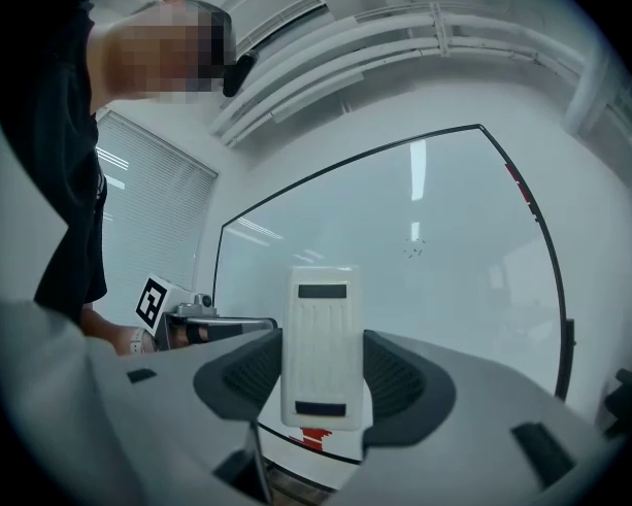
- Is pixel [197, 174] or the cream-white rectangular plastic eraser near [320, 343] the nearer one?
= cream-white rectangular plastic eraser near [320, 343]
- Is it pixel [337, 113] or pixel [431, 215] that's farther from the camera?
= pixel [337, 113]
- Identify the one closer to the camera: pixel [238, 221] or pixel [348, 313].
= pixel [348, 313]
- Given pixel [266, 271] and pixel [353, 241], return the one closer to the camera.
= pixel [353, 241]
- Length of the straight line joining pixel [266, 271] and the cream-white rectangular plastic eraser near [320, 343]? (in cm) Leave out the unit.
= 48.5
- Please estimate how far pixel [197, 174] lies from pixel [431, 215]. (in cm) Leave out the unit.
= 160.2
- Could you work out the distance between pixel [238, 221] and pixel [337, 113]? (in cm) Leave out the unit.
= 125.6
